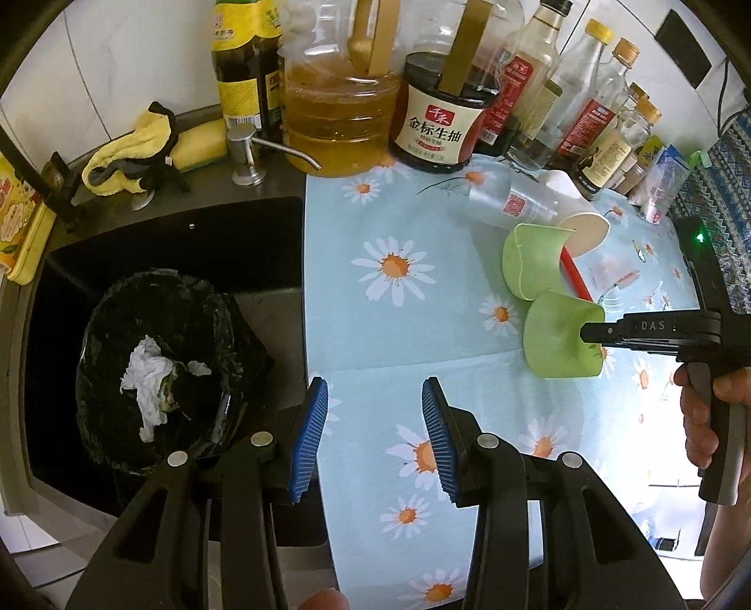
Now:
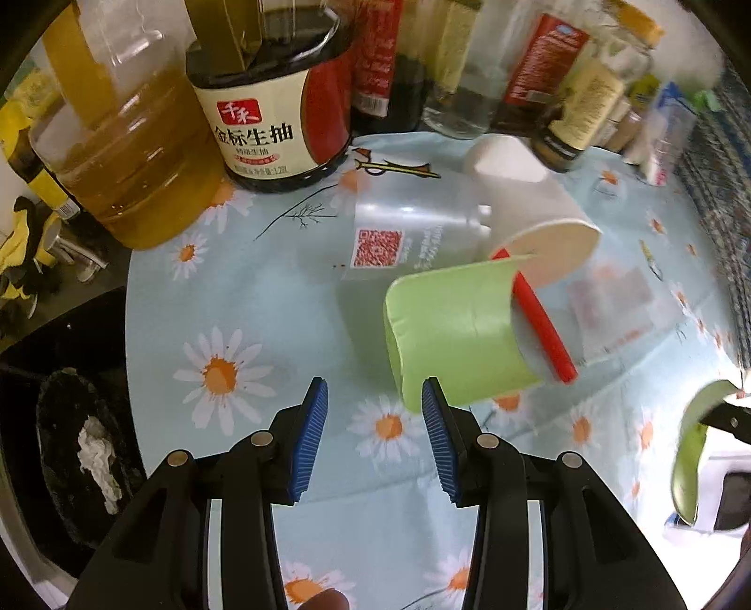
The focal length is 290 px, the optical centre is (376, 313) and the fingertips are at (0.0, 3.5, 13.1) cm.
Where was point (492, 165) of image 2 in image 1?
[553, 185]
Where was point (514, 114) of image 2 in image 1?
[560, 160]
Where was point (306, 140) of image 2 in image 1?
[462, 145]
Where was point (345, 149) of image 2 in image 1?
[469, 158]
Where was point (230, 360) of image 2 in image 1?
[403, 257]
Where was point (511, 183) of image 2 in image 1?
[564, 196]
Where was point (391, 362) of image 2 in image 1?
[506, 275]
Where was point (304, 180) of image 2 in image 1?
[447, 169]
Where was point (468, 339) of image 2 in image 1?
[542, 269]
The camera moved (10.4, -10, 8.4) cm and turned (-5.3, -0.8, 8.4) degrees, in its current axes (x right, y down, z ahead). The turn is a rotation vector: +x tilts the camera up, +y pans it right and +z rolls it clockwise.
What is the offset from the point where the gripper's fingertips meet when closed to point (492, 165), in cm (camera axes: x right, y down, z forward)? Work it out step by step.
Same point in image 1: (553, 185)
Lens distortion: too large to triangulate
Depth by eye ≈ 14.9 cm
Right of the camera ≈ 7.0 cm
Down from the camera ≈ -9.0 cm
Offset = (right, down, depth) - fingertips = (7.0, -9.0, 14.9) - (0.0, 3.5, 13.1) = (7.0, -12.5, 1.8) cm
Between the fingers? no
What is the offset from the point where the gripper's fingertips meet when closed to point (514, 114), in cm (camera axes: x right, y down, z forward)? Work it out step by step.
Same point in image 1: (560, 160)
Lens distortion: too large to triangulate
Depth by eye ≈ 20.4 cm
Right of the camera ≈ 13.1 cm
Down from the camera ≈ -18.9 cm
Offset = (right, down, depth) - fingertips = (13.1, -18.9, 20.4) - (0.0, 3.5, 13.1) = (13.1, -22.4, 7.3) cm
Between the fingers? no
